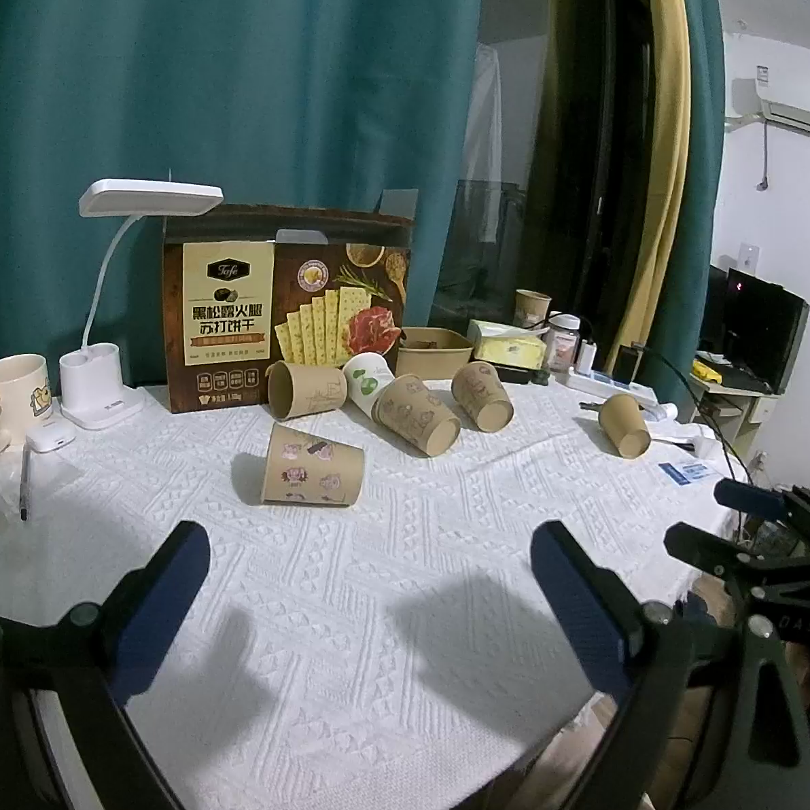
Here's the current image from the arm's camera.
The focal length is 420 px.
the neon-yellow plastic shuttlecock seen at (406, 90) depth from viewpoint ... No neon-yellow plastic shuttlecock in view.
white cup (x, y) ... (370, 380)
